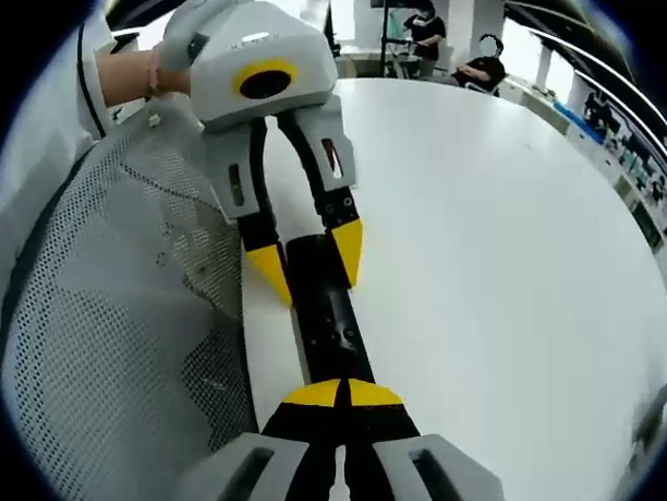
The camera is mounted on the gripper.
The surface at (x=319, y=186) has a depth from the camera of 14 centimeters.
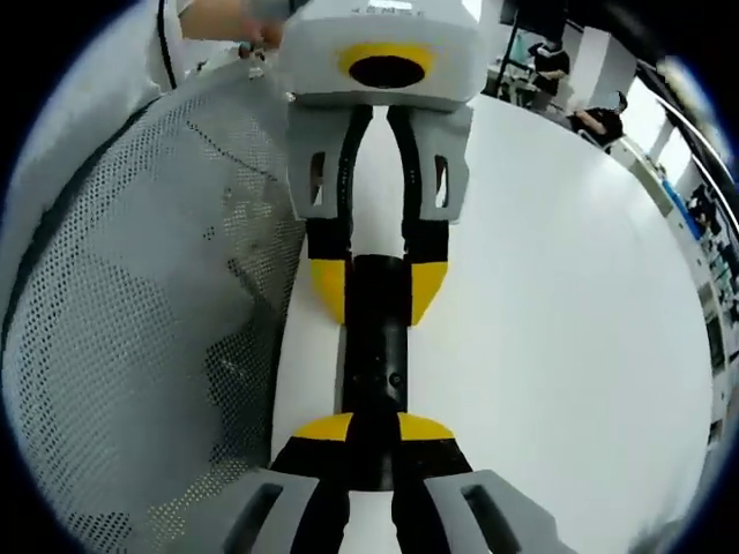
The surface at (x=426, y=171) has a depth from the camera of 11 centimeters.
